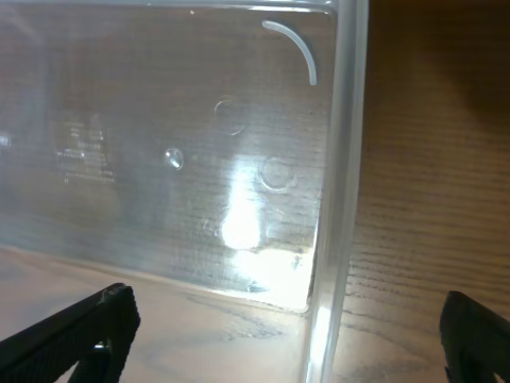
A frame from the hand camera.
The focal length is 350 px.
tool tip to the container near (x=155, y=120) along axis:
4.7 inches
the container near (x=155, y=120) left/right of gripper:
Left
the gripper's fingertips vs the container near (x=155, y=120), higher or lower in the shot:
Lower
